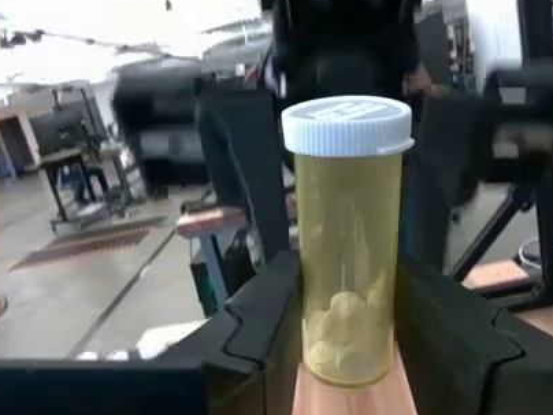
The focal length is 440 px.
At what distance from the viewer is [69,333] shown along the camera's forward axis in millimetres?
2956

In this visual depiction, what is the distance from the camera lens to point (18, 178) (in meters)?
5.748

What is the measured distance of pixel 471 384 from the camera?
0.064 metres

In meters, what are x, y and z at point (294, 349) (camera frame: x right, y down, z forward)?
(0.004, 0.029, 0.090)

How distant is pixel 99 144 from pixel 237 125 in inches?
230.19

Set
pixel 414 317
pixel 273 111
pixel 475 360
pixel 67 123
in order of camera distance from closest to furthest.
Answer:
pixel 475 360 < pixel 414 317 < pixel 273 111 < pixel 67 123

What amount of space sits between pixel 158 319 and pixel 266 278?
2.940 metres

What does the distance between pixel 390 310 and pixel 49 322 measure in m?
3.556

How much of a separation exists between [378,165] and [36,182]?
6.574m

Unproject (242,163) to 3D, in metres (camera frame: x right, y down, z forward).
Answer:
(-0.012, -0.016, 0.168)

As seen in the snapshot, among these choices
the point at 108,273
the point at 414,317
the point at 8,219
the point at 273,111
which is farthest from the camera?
the point at 8,219

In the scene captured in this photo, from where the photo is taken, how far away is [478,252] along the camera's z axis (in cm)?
65.7

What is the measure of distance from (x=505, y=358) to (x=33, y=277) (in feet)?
15.682

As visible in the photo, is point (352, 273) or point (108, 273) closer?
point (352, 273)

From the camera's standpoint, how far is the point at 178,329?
0.934 m

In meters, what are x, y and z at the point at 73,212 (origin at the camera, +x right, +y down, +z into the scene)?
(-2.478, 0.066, 5.648)

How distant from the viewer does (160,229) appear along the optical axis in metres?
4.810

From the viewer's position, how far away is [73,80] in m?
5.498

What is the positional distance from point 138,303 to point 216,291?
145.3 cm

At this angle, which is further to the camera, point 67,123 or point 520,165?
point 67,123

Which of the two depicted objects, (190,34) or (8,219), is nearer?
(190,34)

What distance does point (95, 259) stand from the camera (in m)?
4.318

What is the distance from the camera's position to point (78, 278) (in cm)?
392.2
